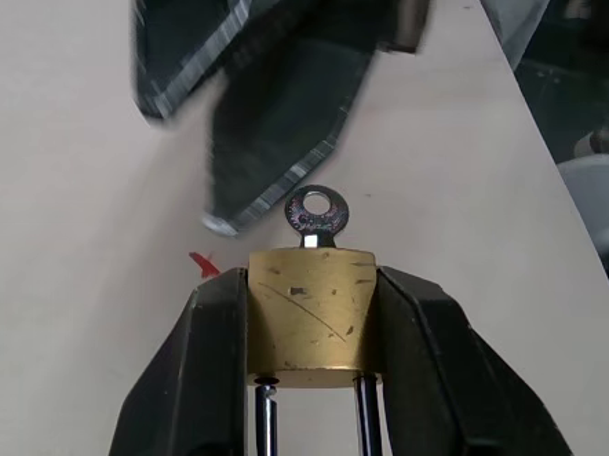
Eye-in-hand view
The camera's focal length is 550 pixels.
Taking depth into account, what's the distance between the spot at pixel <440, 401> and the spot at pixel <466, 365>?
about 0.7 cm
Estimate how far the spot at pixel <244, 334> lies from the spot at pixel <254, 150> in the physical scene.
about 3.7 cm
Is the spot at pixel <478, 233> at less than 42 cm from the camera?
yep
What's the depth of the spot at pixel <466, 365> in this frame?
about 7.1 cm
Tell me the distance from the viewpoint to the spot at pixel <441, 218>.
about 23.8 cm
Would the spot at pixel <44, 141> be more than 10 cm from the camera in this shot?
yep
